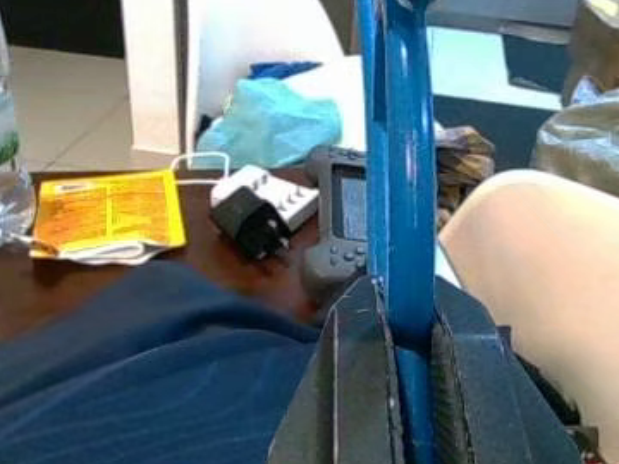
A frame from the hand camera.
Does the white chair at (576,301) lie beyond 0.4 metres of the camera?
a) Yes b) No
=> a) Yes
